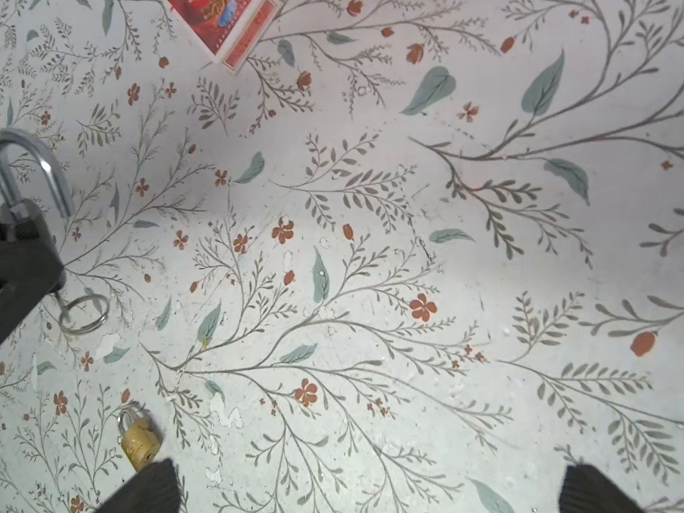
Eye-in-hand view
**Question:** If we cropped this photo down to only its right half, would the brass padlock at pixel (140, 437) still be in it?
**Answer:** No

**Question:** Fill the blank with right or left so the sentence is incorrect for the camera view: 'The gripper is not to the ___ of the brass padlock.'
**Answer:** Right

